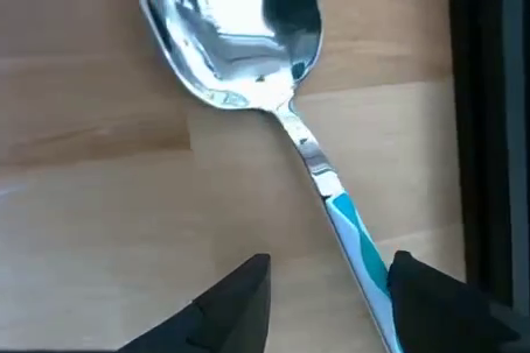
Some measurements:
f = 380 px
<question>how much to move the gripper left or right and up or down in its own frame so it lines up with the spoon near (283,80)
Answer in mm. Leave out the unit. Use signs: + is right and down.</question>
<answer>[-16, -52]</answer>
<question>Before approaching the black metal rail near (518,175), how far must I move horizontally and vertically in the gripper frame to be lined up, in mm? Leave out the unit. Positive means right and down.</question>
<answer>[53, -26]</answer>
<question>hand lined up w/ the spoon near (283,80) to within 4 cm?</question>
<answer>no</answer>
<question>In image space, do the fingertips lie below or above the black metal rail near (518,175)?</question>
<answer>below</answer>
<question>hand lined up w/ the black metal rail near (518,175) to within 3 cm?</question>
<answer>no</answer>
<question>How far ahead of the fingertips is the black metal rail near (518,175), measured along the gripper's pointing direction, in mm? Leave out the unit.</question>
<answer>13</answer>
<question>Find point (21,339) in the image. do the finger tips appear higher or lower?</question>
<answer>higher</answer>
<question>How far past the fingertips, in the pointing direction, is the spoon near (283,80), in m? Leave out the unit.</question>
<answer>0.011</answer>
